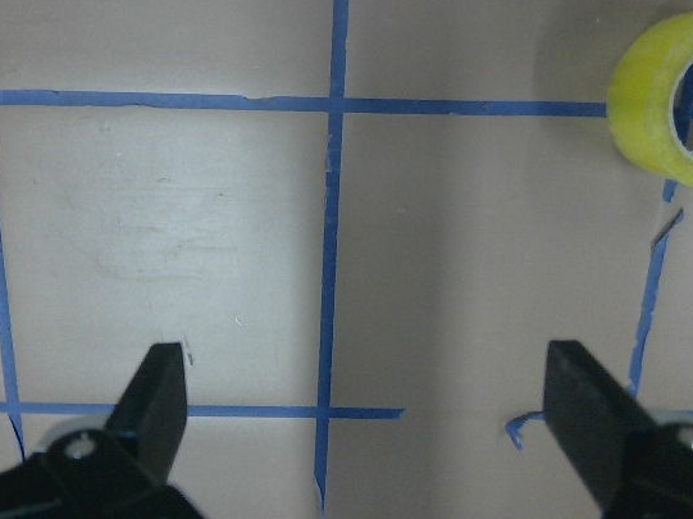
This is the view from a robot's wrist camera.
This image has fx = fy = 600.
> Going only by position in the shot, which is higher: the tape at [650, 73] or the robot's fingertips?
the tape at [650, 73]
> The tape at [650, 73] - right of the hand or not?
yes
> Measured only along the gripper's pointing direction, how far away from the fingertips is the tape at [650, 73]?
23.2 cm
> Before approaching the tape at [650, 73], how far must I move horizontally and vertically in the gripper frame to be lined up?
right 18.5 cm; up 7.7 cm
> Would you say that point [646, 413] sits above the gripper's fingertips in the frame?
no
